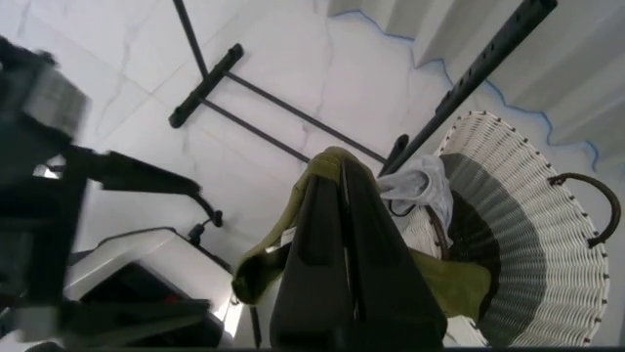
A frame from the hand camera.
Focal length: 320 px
- camera to point (524, 233) distance pls
[mm]
- 765 mm
- Judging from the image, how far is point (605, 278) from point (249, 26) (mm)?
- 1344 mm
- Depth-wise, which is further back, point (605, 278) or point (538, 129)?
- point (538, 129)
- Measure the straight-line distance from point (524, 233) to point (287, 134). [mm]
- 771 mm
- Order point (544, 322) and point (287, 134) by distance to the camera: which is closest?
- point (544, 322)
